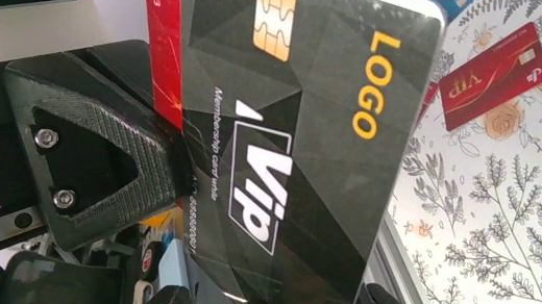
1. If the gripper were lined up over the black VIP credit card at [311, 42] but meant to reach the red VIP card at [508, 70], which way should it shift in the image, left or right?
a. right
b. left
a. right
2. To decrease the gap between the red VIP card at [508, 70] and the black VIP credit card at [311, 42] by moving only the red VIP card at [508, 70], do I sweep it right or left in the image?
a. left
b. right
a. left
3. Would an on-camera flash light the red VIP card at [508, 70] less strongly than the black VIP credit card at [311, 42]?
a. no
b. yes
b. yes
